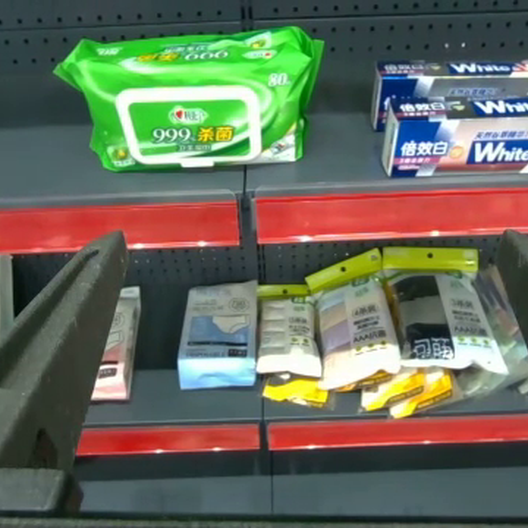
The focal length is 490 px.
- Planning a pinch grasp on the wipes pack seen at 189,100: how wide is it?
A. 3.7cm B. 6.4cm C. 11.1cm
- C
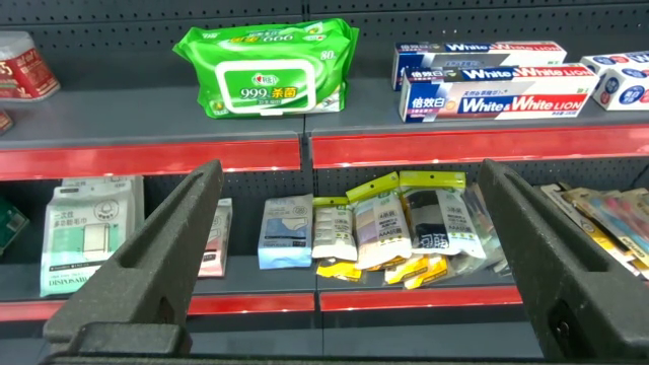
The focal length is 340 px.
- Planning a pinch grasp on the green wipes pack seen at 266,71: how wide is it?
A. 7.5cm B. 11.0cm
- B
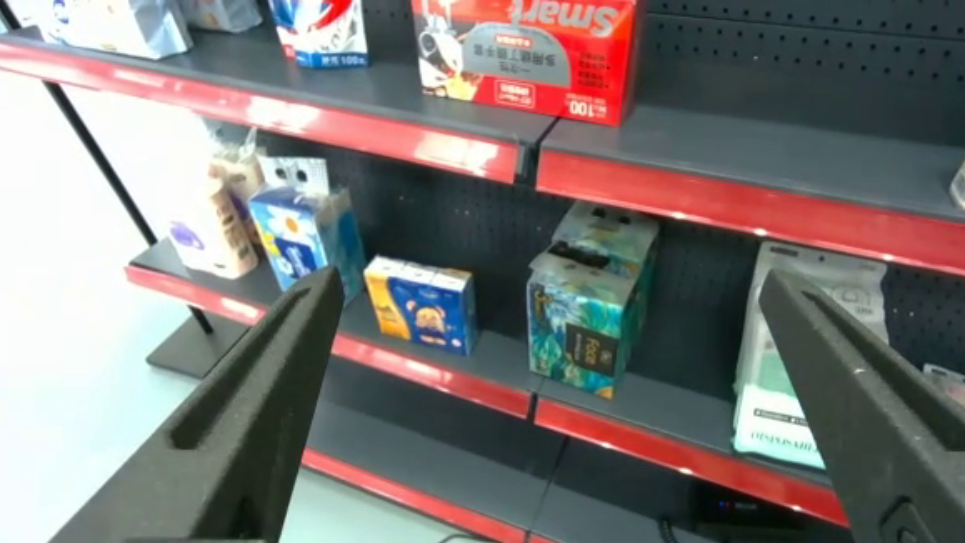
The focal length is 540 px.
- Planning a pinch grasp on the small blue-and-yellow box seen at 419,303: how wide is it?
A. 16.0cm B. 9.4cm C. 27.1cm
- A
